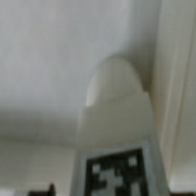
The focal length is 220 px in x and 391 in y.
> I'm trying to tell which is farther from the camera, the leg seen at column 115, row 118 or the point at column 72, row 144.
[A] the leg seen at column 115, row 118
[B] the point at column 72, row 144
B
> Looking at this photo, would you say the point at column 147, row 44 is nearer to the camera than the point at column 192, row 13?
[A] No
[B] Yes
A
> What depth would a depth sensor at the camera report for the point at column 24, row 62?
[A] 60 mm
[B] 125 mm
B
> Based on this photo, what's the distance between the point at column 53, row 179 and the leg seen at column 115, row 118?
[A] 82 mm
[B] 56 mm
B
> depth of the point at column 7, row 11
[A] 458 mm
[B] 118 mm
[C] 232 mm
B
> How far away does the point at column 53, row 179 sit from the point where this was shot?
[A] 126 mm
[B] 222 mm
A
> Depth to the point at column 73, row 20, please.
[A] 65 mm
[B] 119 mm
B
